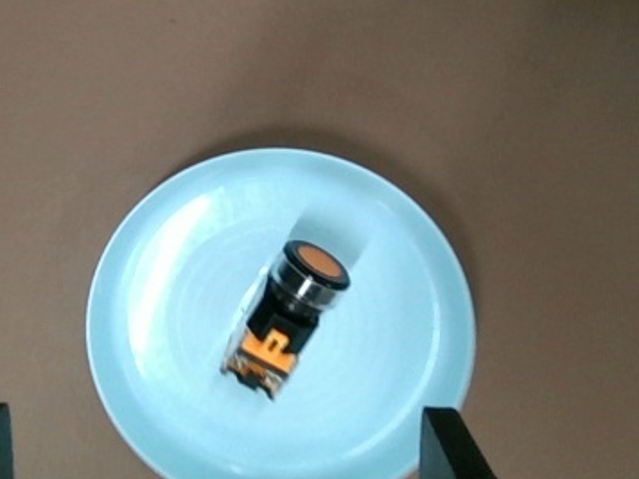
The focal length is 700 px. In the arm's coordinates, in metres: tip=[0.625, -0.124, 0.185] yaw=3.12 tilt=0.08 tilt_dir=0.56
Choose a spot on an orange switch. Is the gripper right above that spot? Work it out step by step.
Orange switch: at (291, 314)
Going straight down, the gripper lands at: (263, 264)
Offset right in the image ≈ 0.013 m
Offset up in the image ≈ -0.016 m
Image right, in the arm's axes = (cos(yaw), sin(yaw)) = (cos(3.12), sin(3.12)) = (-1.000, 0.022)
Image up, in the arm's axes = (-sin(yaw), cos(yaw)) = (-0.022, -1.000)
Move = offset right × image right + offset up × image up = 0.013 × (-1.000, 0.022) + (-0.016) × (-0.022, -1.000) = (-0.013, 0.016) m
Target = tip + move = (0.625, -0.124) + (-0.013, 0.016) = (0.612, -0.108) m
Length of the move = √((-0.013)² + 0.016²) = 0.021 m
Lined up (within 0.02 m)? 0.021 ≥ 0.02, so no
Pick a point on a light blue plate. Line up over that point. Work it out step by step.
Light blue plate: at (385, 449)
Going straight down, the gripper lands at: (263, 264)
Offset right in the image ≈ 0.058 m
Offset up in the image ≈ -0.096 m
Image right, in the arm's axes = (cos(yaw), sin(yaw)) = (cos(3.12), sin(3.12)) = (-1.000, 0.022)
Image up, in the arm's axes = (-sin(yaw), cos(yaw)) = (-0.022, -1.000)
Move = offset right × image right + offset up × image up = 0.058 × (-1.000, 0.022) + (-0.096) × (-0.022, -1.000) = (-0.056, 0.097) m
Target = tip + move = (0.625, -0.124) + (-0.056, 0.097) = (0.569, -0.027) m
Length of the move = √((-0.056)² + 0.097²) = 0.112 m
Already lined up (within 0.02 m)? 0.112 ≥ 0.02, so no
